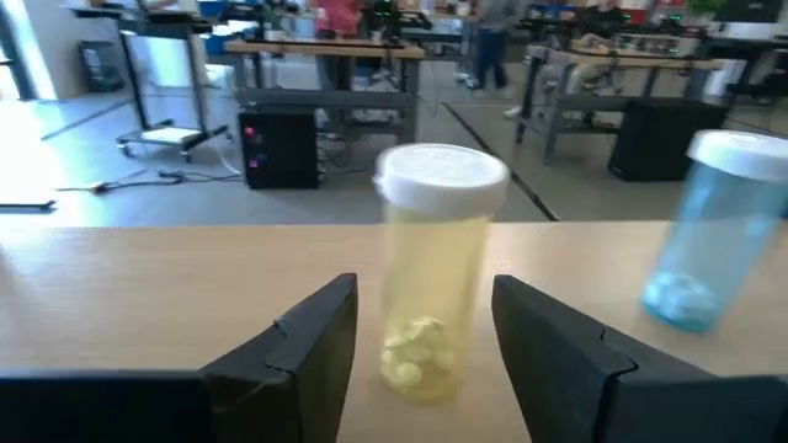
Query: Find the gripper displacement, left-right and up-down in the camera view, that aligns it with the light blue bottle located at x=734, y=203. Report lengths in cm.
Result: Centering the claw on the light blue bottle located at x=734, y=203 means moving it 8.6 cm right and 2.3 cm up.
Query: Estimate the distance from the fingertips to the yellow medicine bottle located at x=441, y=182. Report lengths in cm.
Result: Distance from the claw tips to the yellow medicine bottle located at x=441, y=182 is estimated at 3.6 cm.
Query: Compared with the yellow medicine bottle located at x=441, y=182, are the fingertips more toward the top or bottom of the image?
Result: The fingertips are nearer the bottom of the image than the yellow medicine bottle located at x=441, y=182.
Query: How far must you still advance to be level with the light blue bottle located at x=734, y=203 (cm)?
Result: Ignoring sideways offset, the light blue bottle located at x=734, y=203 is ahead of the fingertips along the approach axis by 1.1 cm.
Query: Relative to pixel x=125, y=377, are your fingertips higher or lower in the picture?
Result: In the picture, the fingertips appear higher than pixel x=125, y=377.
